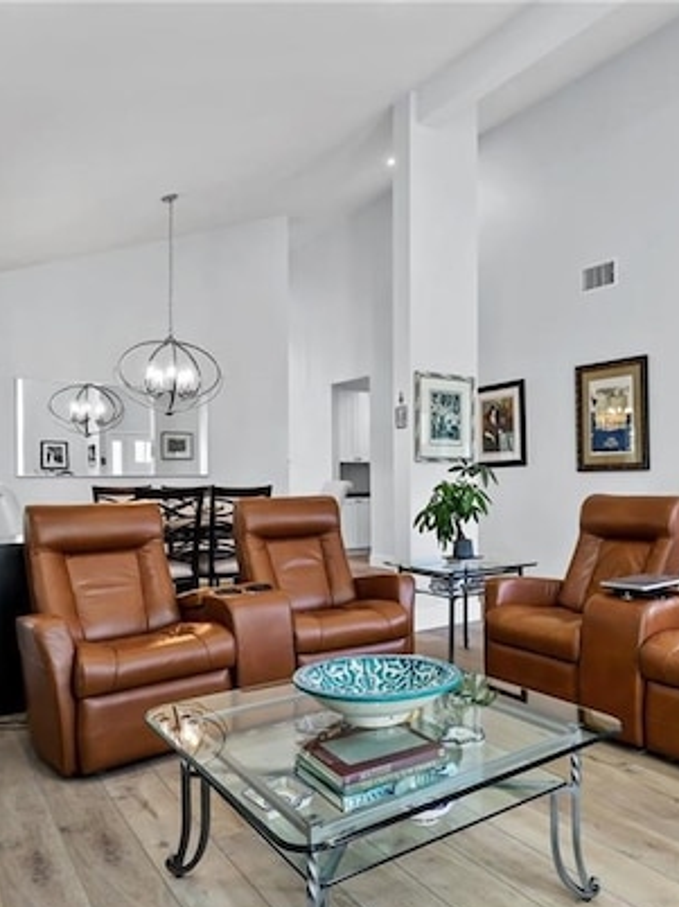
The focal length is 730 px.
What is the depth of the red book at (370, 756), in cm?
181.5
